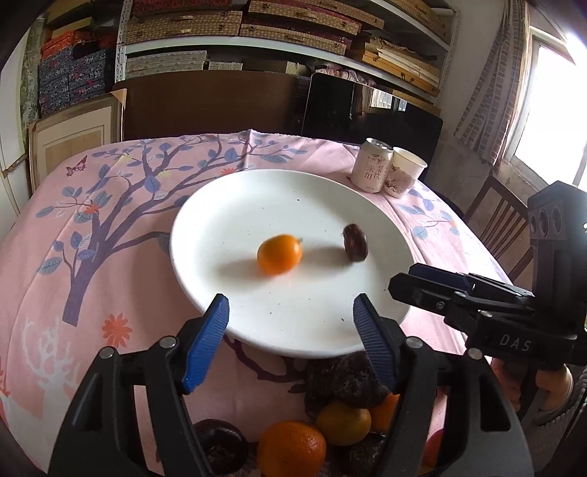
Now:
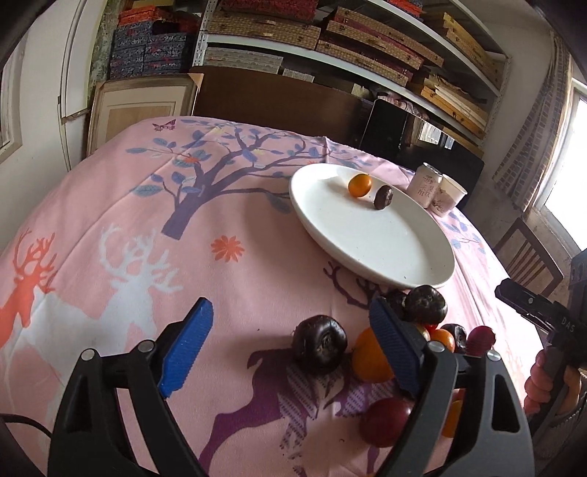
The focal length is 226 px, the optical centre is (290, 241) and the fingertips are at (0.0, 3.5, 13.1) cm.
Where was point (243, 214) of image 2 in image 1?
[131, 277]
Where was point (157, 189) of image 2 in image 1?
[58, 262]
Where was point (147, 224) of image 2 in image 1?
[51, 310]
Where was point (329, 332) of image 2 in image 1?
[217, 441]
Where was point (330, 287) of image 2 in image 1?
[232, 363]
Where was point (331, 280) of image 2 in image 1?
[234, 351]
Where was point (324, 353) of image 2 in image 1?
[217, 460]
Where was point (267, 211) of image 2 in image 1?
[157, 265]
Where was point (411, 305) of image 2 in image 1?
[333, 390]
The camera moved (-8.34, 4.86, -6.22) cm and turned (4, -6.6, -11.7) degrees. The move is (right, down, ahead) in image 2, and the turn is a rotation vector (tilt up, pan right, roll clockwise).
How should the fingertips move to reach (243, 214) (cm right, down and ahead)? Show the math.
In image 1: (131, 277)
Lens distortion: too large to triangulate
Depth: about 25.4 cm
Right of the camera = (x - centre x) * depth / focal length = (243 - 290) * 25.4 / 226 = -5.3 cm
Down from the camera = (y - centre y) * depth / focal length = (214 - 241) * 25.4 / 226 = -3.0 cm
Offset = (right, down, depth) - fingertips = (-5.3, -3.0, 25.4) - (0.0, 3.5, 13.1) = (-5.3, -6.5, 12.3) cm
Would closing now pinch that exact spot? no
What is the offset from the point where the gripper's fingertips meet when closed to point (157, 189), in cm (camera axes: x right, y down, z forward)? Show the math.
In image 1: (58, 262)
Lens distortion: too large to triangulate
Depth: about 24.5 cm
Right of the camera: about -16.8 cm
Down from the camera: about -6.5 cm
Offset = (right, down, depth) - fingertips = (-16.8, -6.5, 24.5) - (0.0, 3.5, 13.1) = (-16.8, -10.0, 11.4) cm
Would closing now pinch that exact spot? no
